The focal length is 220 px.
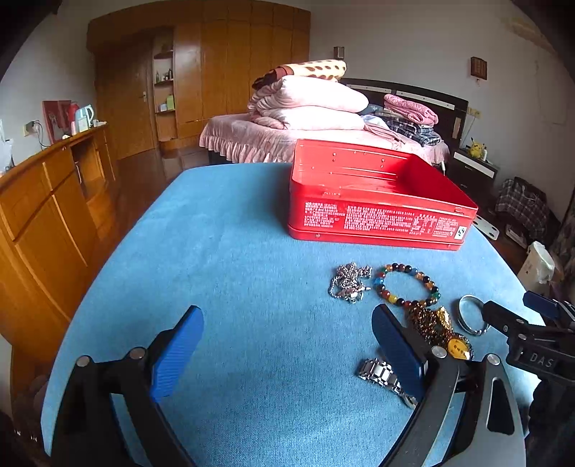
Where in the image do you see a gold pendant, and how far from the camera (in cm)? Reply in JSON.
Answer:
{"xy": [431, 320], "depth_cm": 15.4}

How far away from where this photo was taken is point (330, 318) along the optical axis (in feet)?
0.562

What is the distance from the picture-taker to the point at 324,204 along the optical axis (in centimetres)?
22.1

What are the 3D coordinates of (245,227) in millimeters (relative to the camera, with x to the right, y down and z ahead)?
(-51, -21, 269)

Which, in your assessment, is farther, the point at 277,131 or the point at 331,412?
the point at 277,131

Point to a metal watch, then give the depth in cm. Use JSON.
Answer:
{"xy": [381, 374], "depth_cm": 12.3}

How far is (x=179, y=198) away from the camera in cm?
33.5

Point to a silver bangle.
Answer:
[473, 314]

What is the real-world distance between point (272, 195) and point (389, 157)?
25.5cm

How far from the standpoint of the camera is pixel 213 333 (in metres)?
0.156

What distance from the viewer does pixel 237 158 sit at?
4.602ft

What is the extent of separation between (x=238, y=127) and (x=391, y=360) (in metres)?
1.596

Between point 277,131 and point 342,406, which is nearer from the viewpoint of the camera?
point 342,406

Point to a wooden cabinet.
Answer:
(43,201)

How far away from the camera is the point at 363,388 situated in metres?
0.123

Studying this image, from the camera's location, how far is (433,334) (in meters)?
0.143

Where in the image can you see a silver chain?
(350, 282)

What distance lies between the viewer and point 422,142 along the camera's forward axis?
1.377 metres

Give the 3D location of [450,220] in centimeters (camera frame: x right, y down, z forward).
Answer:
(19.8, -3.0, 21.5)

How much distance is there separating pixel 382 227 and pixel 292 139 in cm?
86.6

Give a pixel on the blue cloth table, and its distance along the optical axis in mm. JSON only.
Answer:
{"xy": [234, 269], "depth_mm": 212}

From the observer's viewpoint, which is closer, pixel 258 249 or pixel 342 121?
pixel 258 249

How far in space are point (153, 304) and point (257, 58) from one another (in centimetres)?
379.8
